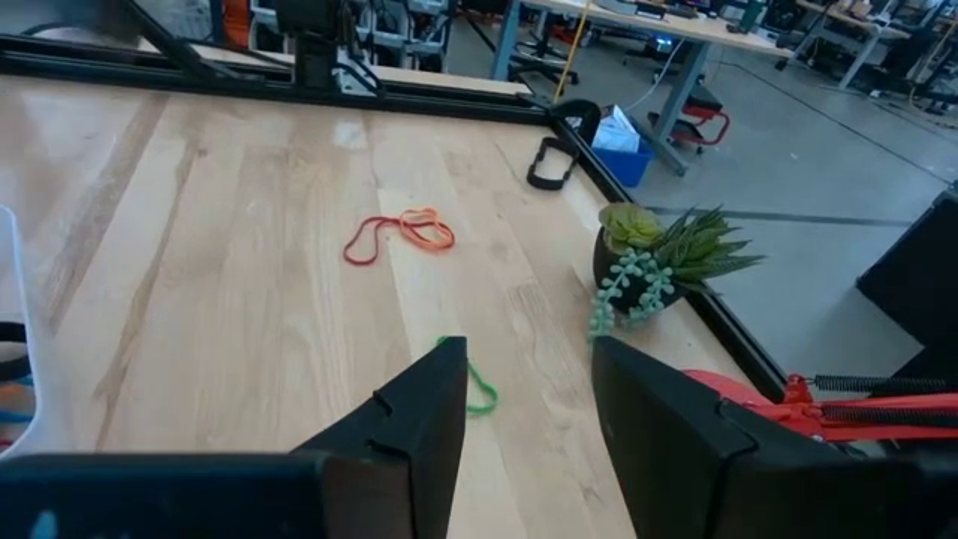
What lateral correction lines the TCP up with the small potted plant at pixel (653, 261)?

Estimate: 0.136 m to the right.

tcp to the small potted plant at pixel (653, 261) along the approach axis, how far

0.297 m ahead.

